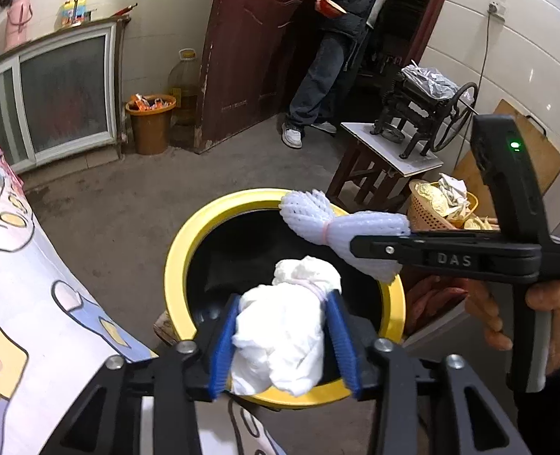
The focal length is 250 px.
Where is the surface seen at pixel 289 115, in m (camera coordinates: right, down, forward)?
(0.062, -0.737, 1.503)

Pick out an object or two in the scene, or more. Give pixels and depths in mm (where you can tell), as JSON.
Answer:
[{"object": "crumpled white tissue wad", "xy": [286, 335], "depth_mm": 97}, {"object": "hand-crank machine", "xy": [417, 117], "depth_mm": 673}, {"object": "orange bin", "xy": [150, 125], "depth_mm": 1019}, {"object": "basket", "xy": [442, 205], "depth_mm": 642}, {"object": "person", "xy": [337, 44], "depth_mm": 1160}, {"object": "cartoon cloth", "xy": [15, 286]}]

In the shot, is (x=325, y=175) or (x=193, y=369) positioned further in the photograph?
(x=325, y=175)

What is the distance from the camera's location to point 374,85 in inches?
86.64

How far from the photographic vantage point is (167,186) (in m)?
1.010

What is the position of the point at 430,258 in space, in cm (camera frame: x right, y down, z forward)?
(9.1, 1.8, 12.8)

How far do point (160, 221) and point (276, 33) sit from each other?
4.096 feet

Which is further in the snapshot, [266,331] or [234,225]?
[234,225]

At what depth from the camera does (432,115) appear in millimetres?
633

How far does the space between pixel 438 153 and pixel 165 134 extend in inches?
52.41

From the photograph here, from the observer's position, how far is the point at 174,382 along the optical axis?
0.056 meters

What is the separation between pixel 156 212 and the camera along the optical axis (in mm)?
897

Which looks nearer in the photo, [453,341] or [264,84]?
[453,341]

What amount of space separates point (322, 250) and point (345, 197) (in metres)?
0.919

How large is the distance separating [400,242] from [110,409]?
0.179m

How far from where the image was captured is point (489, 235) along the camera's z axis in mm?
112

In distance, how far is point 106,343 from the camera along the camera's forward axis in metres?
0.132

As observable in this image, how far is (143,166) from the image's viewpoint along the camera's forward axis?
1.064 metres
